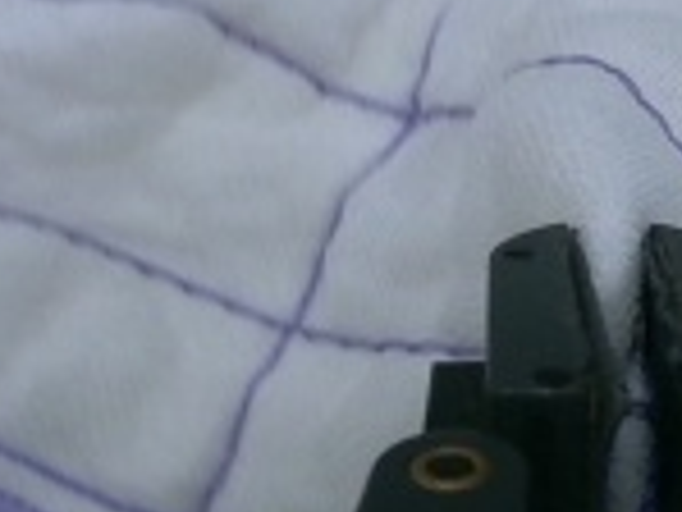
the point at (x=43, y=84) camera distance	17.6 centimeters
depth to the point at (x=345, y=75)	17.6 centimeters
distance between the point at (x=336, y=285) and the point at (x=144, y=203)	3.6 centimeters
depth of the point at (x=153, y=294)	15.5 centimeters
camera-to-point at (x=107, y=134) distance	17.4 centimeters
